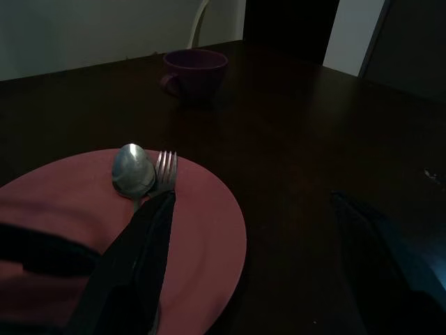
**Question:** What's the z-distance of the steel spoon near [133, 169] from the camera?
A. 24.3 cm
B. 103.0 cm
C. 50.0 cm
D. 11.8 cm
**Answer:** A.

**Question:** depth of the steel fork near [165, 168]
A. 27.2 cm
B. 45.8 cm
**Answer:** A.

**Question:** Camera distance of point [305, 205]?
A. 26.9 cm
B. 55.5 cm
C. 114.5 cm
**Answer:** A.

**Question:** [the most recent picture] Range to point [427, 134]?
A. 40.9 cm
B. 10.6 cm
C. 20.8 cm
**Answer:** A.

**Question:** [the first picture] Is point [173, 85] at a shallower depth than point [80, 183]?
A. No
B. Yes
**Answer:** A.

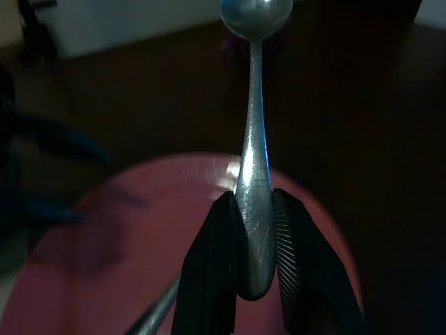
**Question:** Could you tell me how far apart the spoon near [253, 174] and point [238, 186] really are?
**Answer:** 0.7 cm.

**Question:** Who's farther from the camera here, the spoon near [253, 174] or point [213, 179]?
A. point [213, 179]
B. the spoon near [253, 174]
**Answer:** A.

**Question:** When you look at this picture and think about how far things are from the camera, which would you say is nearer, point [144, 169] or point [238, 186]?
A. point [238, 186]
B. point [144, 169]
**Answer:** A.

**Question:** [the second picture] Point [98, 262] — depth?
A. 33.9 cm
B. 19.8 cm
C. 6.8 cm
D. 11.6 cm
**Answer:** B.

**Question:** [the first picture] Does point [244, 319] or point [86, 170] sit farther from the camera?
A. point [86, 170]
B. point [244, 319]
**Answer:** A.

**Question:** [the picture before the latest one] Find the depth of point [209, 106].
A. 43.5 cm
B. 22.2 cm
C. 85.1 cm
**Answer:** A.

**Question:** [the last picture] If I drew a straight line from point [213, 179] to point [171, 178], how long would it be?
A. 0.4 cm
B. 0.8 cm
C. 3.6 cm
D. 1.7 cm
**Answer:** C.

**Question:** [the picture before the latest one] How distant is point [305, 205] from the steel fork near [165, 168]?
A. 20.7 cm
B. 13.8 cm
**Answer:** B.

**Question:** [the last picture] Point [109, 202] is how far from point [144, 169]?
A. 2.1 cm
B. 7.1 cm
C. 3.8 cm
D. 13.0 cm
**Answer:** C.

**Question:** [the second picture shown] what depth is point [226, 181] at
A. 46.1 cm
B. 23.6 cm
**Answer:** B.

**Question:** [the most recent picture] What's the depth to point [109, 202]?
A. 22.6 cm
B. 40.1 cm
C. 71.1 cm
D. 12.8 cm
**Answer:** A.

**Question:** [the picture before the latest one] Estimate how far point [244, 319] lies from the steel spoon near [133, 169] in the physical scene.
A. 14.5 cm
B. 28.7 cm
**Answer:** A.

